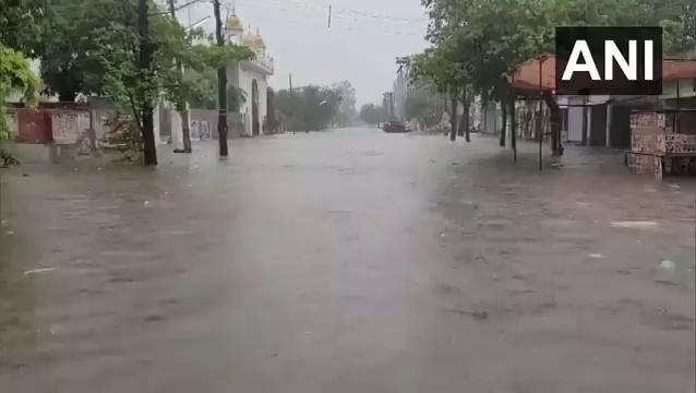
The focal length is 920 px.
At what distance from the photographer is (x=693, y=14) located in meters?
33.2

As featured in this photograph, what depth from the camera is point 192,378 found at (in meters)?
4.84

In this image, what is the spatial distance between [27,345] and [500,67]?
87.3 feet

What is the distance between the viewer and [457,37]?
101 ft

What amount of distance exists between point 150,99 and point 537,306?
64.9ft

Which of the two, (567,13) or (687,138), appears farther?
(567,13)

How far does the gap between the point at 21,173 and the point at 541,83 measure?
43.9 feet

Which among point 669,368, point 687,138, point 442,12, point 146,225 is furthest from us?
point 442,12

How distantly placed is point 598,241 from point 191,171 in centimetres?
1541

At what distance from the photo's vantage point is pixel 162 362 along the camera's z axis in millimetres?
5133

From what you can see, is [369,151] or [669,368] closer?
[669,368]

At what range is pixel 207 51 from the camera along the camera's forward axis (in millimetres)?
28328

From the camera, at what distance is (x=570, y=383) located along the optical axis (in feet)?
15.4

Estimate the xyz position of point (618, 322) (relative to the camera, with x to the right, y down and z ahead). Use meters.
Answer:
(1.78, 0.83, 6.03)

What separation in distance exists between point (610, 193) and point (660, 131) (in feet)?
16.4

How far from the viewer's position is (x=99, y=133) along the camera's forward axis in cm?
3519

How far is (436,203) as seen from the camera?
48.2 feet

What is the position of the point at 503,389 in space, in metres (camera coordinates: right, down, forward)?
(0.78, 0.97, 4.61)

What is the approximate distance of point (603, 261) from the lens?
28.1 ft

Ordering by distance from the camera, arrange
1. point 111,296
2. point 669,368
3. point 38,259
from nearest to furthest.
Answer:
point 669,368 → point 111,296 → point 38,259

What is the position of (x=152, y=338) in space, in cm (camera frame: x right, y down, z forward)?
(-121, 88, 569)

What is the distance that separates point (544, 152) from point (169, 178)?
1945 cm

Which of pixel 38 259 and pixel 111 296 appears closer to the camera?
pixel 111 296
